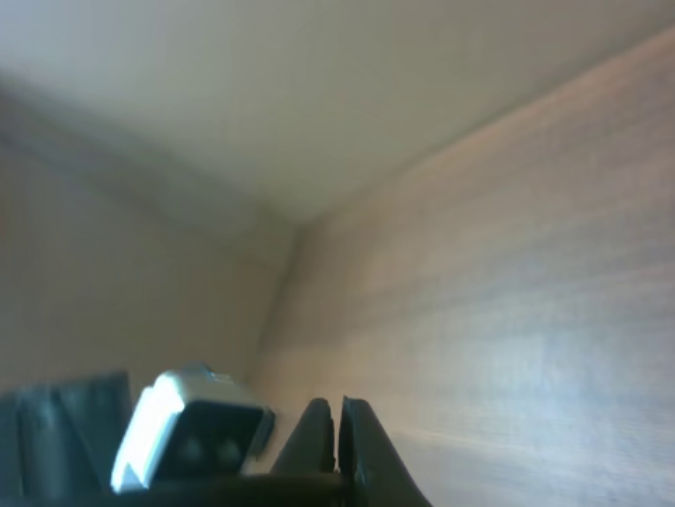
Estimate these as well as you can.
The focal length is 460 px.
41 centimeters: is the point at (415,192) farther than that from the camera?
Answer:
Yes
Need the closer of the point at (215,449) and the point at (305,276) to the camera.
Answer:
The point at (215,449)
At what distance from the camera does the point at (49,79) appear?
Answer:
73.1 centimeters
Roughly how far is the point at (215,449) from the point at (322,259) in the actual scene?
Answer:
63.1 centimeters
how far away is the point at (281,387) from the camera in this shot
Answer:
72.9 centimeters
